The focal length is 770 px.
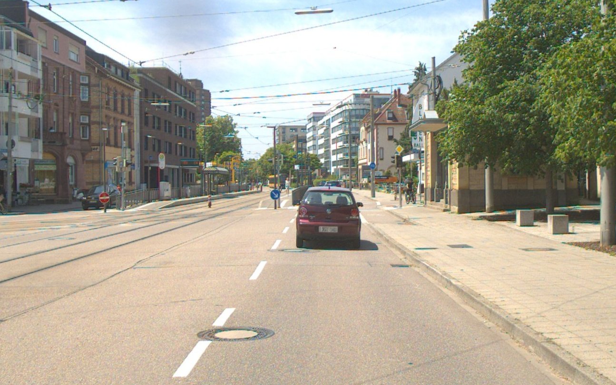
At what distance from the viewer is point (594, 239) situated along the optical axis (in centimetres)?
1890

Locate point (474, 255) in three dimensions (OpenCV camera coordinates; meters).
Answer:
(3.40, 1.22, 15.60)

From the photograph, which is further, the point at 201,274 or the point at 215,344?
the point at 201,274

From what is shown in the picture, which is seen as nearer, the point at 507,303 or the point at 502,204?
the point at 507,303

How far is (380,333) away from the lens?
8007 millimetres

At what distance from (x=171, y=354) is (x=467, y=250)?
10743mm

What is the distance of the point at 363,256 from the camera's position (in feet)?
55.4

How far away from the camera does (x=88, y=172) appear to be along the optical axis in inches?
3136

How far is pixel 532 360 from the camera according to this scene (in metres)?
6.88

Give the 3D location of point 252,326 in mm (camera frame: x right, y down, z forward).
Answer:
(-607, 1403, 8500)

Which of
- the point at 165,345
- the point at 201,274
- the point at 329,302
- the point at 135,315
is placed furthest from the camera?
the point at 201,274

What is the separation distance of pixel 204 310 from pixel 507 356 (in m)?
3.98

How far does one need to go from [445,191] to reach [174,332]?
32.3 m

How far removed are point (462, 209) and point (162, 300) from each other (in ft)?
86.1

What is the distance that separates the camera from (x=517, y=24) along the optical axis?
28660 millimetres

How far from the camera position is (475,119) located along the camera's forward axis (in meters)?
28.8

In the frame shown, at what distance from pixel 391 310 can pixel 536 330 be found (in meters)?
2.25

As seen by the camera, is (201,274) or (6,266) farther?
(6,266)

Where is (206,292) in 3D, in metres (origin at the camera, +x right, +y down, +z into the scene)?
(-1.47, 1.38, 11.15)

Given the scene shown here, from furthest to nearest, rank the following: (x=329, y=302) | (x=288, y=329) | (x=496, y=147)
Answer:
1. (x=496, y=147)
2. (x=329, y=302)
3. (x=288, y=329)

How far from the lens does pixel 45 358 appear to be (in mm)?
7013

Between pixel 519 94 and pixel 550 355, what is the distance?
20.7 m

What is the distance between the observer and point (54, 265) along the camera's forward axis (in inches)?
626
